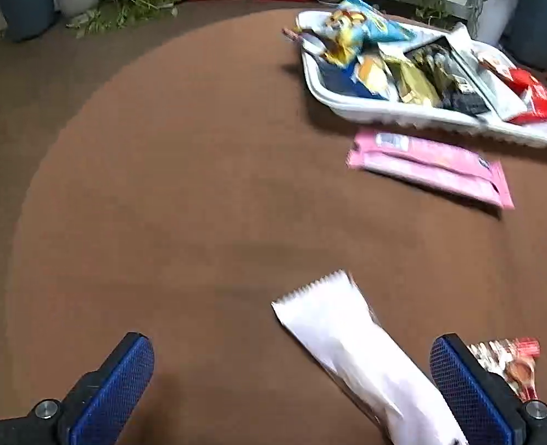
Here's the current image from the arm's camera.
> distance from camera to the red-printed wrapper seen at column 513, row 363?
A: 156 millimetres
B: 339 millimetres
A
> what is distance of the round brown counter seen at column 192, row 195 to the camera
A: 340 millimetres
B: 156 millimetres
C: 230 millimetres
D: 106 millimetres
C
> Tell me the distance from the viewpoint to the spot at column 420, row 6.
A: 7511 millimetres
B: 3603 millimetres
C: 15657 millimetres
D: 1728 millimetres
D
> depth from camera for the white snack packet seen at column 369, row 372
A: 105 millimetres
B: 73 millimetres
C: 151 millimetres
C
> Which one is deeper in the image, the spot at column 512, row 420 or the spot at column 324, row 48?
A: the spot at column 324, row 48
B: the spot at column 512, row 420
A
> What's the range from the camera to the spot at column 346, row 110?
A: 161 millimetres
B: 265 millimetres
B
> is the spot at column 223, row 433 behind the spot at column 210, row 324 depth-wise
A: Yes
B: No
B
